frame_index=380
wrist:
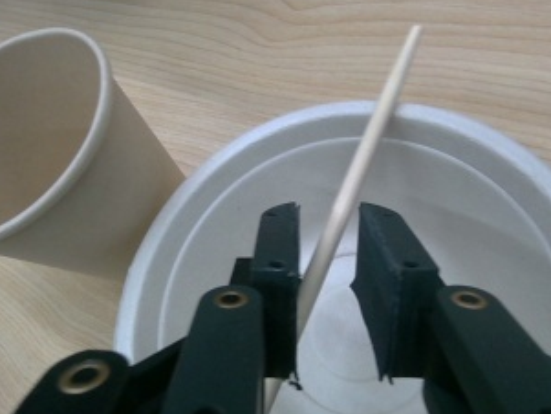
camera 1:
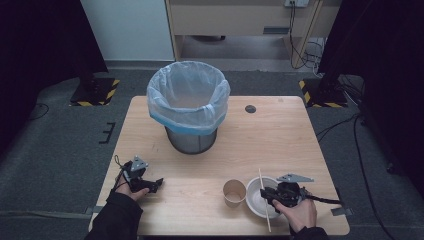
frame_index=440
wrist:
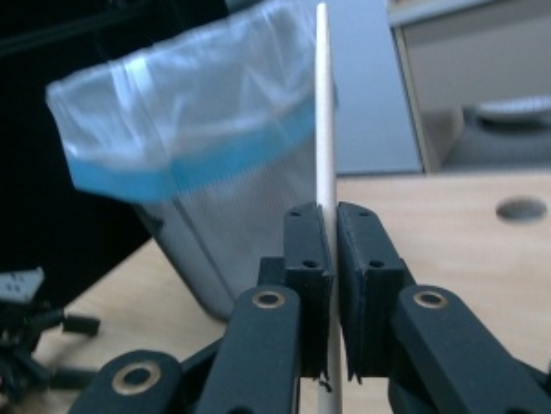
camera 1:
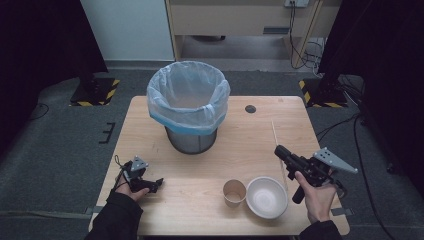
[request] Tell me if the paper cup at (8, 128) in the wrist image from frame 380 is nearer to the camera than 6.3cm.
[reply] nope
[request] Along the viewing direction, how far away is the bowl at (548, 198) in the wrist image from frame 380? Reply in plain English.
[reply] Looking through the camera, the bowl at (548, 198) in the wrist image from frame 380 is about 10.3cm away.
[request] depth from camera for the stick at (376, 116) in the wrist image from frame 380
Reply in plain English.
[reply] Measured from the camera, the stick at (376, 116) in the wrist image from frame 380 is 12.6cm away.
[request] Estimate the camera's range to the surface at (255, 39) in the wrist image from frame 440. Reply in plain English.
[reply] The camera depth at the surface at (255, 39) in the wrist image from frame 440 is 28.2cm.
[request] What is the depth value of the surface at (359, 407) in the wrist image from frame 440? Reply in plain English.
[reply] The camera sees the surface at (359, 407) in the wrist image from frame 440 at a depth of 29.4cm.
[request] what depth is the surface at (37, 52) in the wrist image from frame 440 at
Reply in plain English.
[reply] The camera's distance to the surface at (37, 52) in the wrist image from frame 440 comes out to 131.4cm.
